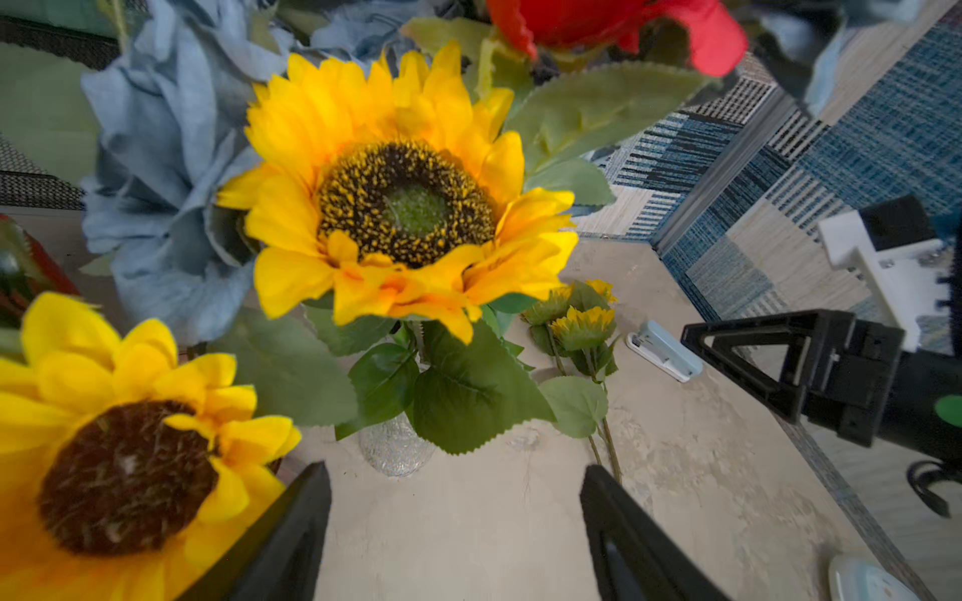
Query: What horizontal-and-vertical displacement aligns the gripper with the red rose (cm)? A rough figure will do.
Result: right 6 cm / up 10 cm
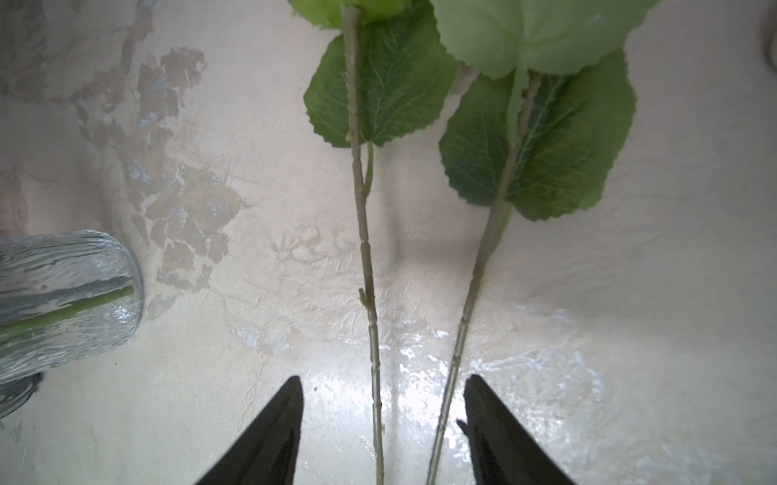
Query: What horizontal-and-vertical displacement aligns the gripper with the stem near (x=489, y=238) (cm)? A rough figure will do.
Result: right 5 cm / up 3 cm
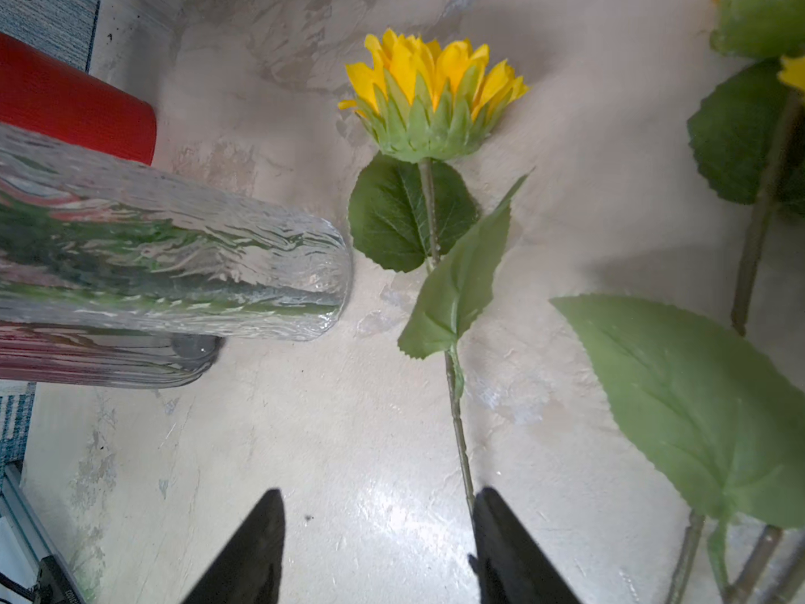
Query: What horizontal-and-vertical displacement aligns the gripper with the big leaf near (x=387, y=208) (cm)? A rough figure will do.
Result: right 0 cm / up 4 cm
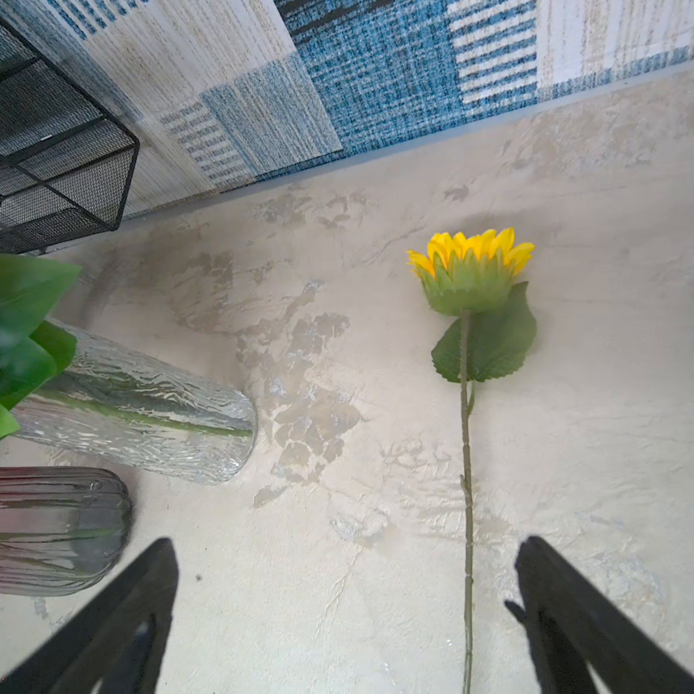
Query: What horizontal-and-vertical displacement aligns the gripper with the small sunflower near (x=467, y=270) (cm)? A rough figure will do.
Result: right 8 cm / up 1 cm
